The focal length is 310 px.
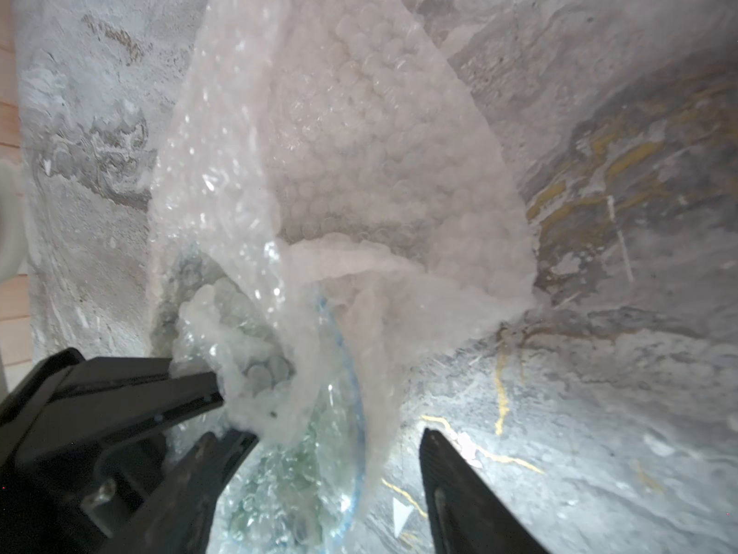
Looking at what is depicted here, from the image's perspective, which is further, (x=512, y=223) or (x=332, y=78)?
(x=332, y=78)

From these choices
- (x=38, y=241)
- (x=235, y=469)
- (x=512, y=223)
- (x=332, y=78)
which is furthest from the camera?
(x=38, y=241)

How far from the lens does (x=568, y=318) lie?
124mm

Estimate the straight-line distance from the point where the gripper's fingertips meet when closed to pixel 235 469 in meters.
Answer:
0.03

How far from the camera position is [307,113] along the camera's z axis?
0.530 ft

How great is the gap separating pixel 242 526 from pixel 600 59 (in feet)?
0.67

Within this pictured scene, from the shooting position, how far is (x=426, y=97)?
0.450 ft

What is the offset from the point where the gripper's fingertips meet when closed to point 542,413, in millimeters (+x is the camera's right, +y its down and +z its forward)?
(78, -1, 35)

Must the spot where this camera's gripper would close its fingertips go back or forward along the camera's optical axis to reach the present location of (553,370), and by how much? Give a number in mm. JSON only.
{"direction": "forward", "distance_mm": 33}

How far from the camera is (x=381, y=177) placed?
0.486 ft

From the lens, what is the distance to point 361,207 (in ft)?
0.50

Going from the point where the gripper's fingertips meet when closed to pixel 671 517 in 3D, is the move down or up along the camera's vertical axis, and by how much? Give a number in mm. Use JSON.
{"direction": "down", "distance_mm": 23}

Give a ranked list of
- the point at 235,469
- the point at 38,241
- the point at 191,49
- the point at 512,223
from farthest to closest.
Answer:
1. the point at 38,241
2. the point at 191,49
3. the point at 512,223
4. the point at 235,469

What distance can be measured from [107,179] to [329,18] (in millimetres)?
249

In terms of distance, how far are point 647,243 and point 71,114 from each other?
45.3 centimetres

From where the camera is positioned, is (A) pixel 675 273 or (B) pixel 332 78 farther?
(B) pixel 332 78

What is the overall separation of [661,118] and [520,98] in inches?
1.59

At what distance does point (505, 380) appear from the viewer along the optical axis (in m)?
0.13

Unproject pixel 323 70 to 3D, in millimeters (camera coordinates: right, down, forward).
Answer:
(-24, -99, 156)

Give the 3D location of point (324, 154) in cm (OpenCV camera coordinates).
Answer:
(-2.5, -6.0, 16.0)

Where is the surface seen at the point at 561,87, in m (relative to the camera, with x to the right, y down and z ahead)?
(0.066, -0.062, 0.119)

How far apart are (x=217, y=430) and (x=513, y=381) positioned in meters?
0.11

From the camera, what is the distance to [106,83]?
9.61 inches

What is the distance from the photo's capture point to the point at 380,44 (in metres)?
0.14

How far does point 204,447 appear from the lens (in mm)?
79

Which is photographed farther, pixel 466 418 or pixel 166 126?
pixel 166 126
